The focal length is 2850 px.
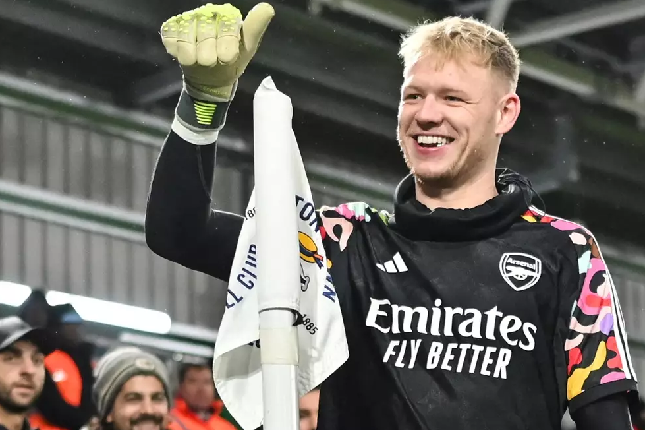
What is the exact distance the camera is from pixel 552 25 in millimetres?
15121

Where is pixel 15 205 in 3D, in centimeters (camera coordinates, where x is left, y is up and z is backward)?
(148, 5, -1375)

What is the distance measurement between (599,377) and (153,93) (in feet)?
34.1

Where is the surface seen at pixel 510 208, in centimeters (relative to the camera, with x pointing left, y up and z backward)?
(-27, 1, -406)

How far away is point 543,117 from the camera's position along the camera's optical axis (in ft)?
55.6

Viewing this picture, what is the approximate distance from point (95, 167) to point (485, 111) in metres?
10.8

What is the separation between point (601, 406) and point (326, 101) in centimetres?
1135

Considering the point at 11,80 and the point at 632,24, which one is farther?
the point at 632,24

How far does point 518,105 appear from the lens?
420 cm

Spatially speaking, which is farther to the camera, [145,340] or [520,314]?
[145,340]

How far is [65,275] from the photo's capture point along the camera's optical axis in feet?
47.4

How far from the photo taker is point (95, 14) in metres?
12.7

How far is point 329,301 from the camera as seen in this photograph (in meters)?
3.77

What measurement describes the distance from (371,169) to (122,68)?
10.7 ft

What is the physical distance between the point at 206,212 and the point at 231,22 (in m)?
0.37

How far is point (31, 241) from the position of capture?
14023 mm

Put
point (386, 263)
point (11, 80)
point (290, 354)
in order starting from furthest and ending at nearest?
point (11, 80) → point (386, 263) → point (290, 354)

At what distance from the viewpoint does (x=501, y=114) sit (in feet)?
13.5

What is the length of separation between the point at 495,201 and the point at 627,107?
1239 cm

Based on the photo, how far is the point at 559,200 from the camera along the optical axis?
17257 mm

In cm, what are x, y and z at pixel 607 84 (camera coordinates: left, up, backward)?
(-164, 75, -1644)

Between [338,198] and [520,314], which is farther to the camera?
[338,198]

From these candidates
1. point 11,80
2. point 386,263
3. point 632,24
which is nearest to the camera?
point 386,263
